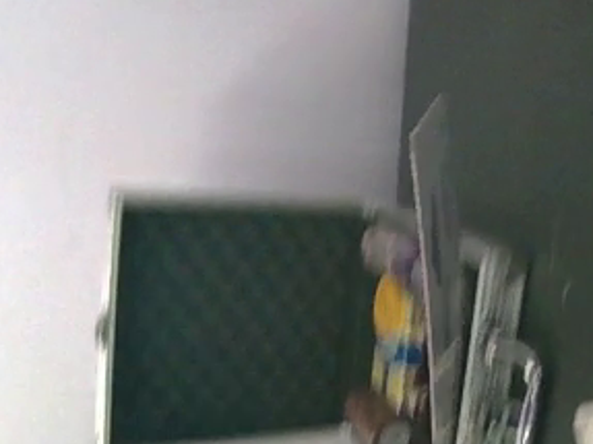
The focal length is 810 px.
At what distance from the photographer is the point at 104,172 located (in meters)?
0.726

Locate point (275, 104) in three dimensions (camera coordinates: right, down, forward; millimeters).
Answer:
(-17, -108, 761)

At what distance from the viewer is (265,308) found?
677 millimetres

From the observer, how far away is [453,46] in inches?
24.51

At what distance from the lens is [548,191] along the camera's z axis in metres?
0.480

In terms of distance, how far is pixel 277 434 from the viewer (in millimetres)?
700

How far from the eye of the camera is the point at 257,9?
0.753 m

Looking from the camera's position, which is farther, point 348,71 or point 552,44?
point 348,71

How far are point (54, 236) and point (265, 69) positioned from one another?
0.236 meters

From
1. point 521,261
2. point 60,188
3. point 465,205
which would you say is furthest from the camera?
point 60,188

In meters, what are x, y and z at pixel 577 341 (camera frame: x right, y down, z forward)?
(0.159, 0.068, 0.441)

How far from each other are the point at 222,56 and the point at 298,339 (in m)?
0.263

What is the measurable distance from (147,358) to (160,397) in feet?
0.114

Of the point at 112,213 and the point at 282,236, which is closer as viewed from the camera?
the point at 112,213

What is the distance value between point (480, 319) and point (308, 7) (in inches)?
15.42

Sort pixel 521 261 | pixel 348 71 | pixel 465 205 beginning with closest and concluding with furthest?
pixel 521 261 → pixel 465 205 → pixel 348 71

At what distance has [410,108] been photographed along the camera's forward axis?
701 millimetres

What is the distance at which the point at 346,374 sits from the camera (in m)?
0.705

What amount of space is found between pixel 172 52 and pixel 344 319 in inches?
10.94

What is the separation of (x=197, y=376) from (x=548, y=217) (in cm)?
32.4

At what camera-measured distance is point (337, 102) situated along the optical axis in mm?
776

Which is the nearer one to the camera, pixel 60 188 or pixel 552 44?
pixel 552 44

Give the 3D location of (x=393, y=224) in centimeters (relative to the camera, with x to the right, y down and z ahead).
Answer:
(7.7, 0.2, 63.2)
